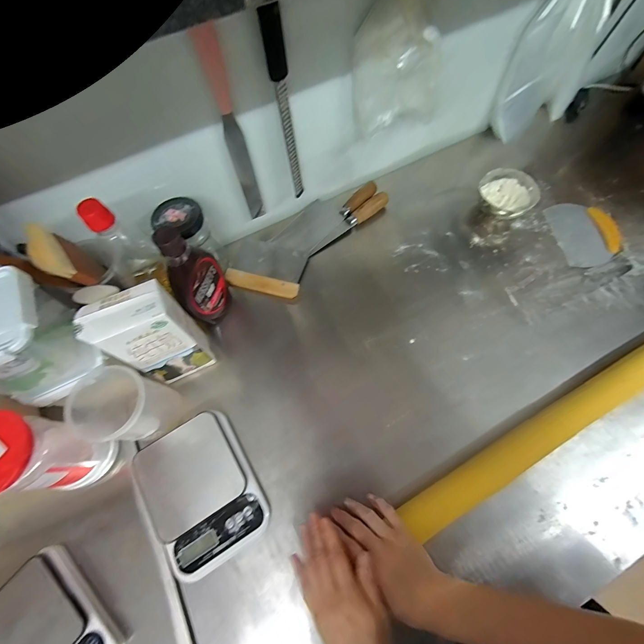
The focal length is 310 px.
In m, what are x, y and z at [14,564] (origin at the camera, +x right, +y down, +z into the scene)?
(-0.446, 0.352, 0.427)

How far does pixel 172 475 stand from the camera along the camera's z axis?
1.636 feet

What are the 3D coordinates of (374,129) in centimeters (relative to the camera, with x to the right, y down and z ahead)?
(9.8, -36.2, 59.0)

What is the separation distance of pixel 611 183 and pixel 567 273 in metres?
0.351

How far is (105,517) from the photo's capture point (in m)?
0.456

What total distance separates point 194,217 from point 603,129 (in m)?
1.076

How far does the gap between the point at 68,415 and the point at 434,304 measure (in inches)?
23.66

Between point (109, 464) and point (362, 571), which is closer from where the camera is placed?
point (362, 571)

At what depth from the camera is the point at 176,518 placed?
0.455 metres

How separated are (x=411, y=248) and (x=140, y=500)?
647mm

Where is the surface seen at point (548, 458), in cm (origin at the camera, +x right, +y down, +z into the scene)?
(35.3, 21.4, 47.2)

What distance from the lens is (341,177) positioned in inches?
28.04

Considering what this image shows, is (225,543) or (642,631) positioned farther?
(225,543)

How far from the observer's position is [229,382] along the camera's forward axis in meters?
0.588

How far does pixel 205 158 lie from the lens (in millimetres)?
519

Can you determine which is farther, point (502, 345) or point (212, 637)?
point (502, 345)

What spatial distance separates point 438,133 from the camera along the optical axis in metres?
0.875

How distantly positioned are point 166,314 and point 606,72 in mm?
1382

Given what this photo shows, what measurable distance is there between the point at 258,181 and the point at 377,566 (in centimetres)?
62.8

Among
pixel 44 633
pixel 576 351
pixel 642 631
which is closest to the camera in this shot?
pixel 642 631

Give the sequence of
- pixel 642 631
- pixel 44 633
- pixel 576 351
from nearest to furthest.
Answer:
pixel 642 631 < pixel 44 633 < pixel 576 351

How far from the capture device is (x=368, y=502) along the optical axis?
0.424m

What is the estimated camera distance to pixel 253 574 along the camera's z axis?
428 mm
